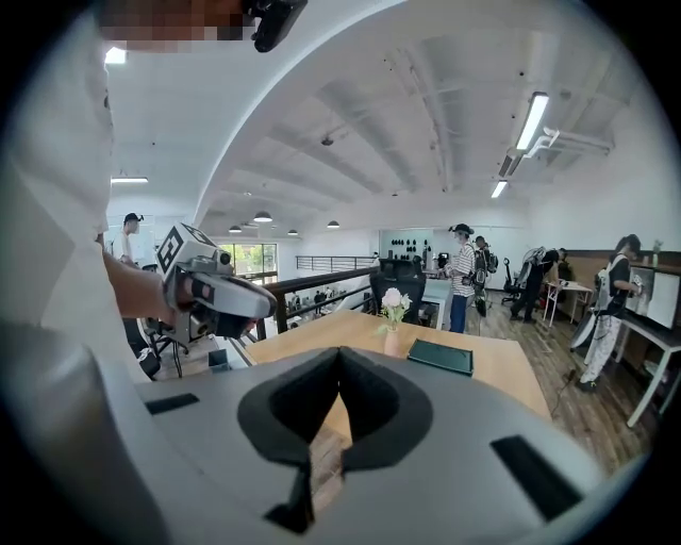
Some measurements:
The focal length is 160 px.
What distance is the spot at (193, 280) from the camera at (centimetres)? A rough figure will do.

Approx. 16 centimetres

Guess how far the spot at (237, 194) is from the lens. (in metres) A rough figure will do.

Approx. 4.66 metres

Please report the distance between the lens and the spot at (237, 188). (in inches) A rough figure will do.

Approx. 170 inches

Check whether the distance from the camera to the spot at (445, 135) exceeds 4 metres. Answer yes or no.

No

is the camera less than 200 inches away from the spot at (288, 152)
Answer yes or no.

Yes

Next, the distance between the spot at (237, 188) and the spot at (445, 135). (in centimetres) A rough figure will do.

Approx. 564 centimetres

